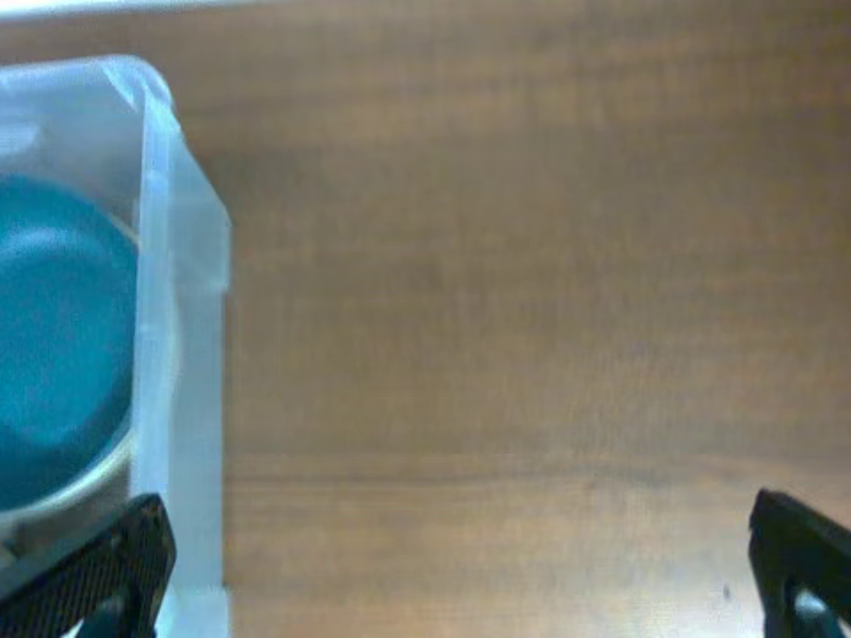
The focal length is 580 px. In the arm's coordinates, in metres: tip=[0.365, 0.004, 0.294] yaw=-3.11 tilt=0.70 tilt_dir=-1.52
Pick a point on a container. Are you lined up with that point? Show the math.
Container: at (64, 123)
Spot straight below the gripper: (457, 491)
Gap right in the image ≈ -0.231 m
Gap up in the image ≈ 0.208 m
Image right, in the arm's axes = (cos(yaw), sin(yaw)) = (cos(-3.11), sin(-3.11)) = (-1.000, -0.032)
Image up, in the arm's axes = (-sin(yaw), cos(yaw)) = (0.032, -1.000)
Move = gap right * image right + gap up * image up = -0.231 * (-1.000, -0.032) + 0.208 * (0.032, -1.000) = (0.238, -0.201) m
New position = tip + move = (0.365, 0.004) + (0.238, -0.201) = (0.603, -0.197) m
Length of the move = sqrt(0.238^2 + (-0.201)^2) = 0.312 m
Lined up (within 0.02 m)? 0.312 >= 0.02, so no
